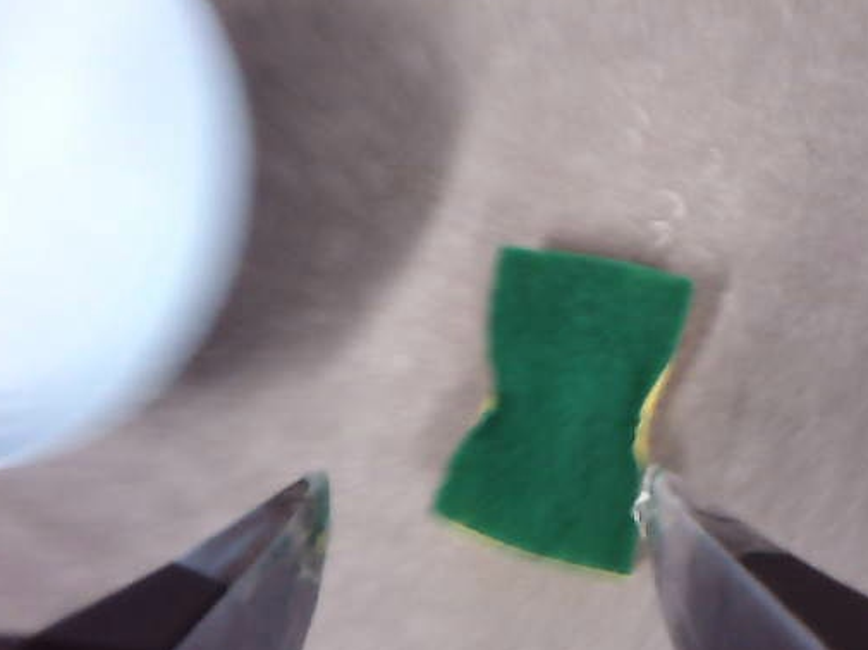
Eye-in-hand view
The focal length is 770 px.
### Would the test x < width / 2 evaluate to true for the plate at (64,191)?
yes

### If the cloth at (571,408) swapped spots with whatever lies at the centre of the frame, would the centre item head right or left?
right

